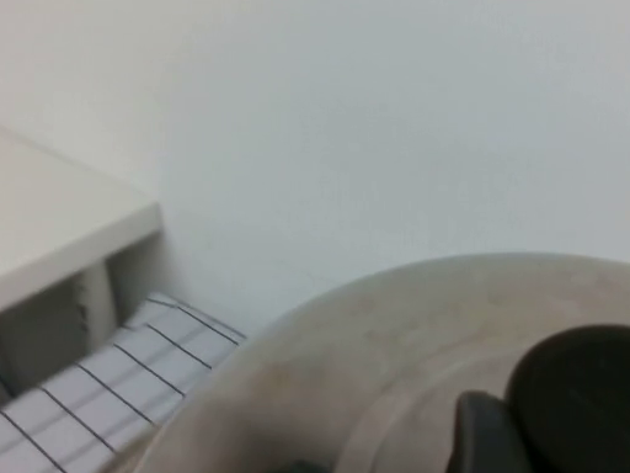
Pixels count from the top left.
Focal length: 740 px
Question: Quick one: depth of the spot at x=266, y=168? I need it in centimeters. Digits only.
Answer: 64.4

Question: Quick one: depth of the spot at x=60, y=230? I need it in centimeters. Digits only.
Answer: 73.3

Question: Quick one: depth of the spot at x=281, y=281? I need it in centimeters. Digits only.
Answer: 70.0

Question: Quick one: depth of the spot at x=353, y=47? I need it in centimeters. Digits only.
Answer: 52.8

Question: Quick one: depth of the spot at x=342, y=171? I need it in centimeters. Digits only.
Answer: 58.7

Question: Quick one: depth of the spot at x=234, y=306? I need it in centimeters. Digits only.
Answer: 76.6

